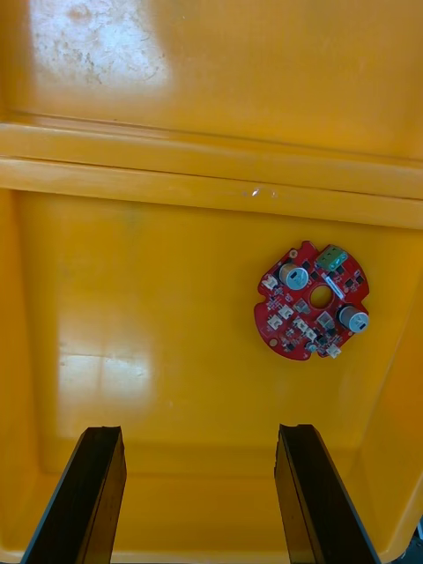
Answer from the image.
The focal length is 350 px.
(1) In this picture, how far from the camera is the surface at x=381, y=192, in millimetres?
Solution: That's 176 mm.
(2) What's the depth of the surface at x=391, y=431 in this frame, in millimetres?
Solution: 290 mm.
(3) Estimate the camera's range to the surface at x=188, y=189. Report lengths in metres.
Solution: Looks like 0.170 m.
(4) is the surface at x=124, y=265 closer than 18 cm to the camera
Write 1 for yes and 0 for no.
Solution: 0
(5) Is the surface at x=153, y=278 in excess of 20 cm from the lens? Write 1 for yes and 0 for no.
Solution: 1
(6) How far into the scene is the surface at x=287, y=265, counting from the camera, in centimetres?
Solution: 24.2 cm from the camera.
